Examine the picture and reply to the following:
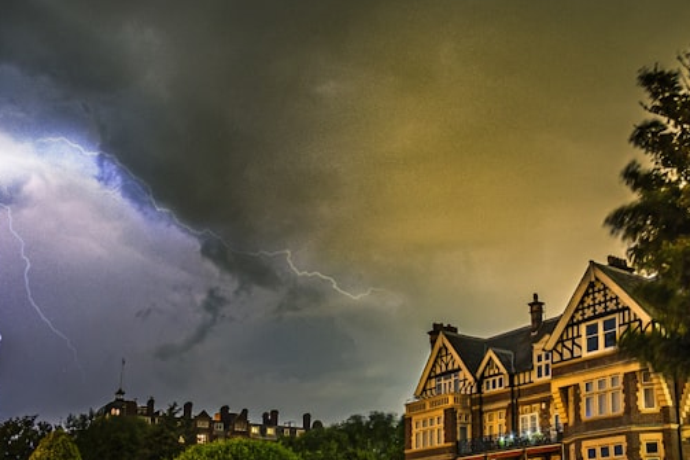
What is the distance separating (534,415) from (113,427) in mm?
31156

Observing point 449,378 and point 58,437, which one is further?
point 449,378

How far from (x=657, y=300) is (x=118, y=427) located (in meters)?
49.2

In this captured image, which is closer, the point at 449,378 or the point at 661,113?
the point at 661,113

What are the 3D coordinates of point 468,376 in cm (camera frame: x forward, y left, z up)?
(4738, -752, -913)

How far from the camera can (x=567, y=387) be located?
3960 centimetres

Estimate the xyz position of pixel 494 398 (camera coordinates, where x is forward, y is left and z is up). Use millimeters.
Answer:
(45173, -8696, -9995)

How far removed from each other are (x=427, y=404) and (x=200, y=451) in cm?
3268

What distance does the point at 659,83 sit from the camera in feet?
49.6

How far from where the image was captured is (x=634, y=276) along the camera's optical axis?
4032 cm

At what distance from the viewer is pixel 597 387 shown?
38.3 meters

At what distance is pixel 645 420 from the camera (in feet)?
116

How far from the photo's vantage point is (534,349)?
141 ft

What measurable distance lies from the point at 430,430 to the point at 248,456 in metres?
32.7

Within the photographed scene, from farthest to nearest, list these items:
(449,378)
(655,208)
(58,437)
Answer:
(449,378)
(58,437)
(655,208)

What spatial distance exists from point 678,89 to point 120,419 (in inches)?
2061

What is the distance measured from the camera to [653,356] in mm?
14770

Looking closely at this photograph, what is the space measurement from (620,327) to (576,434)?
18.6 feet

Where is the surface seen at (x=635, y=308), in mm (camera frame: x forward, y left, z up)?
(36942, -13522, -3766)

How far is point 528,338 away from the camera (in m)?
48.0

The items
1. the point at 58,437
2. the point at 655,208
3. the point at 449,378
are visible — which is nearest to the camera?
the point at 655,208

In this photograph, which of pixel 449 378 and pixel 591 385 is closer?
pixel 591 385

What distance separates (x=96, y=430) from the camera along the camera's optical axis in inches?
2173
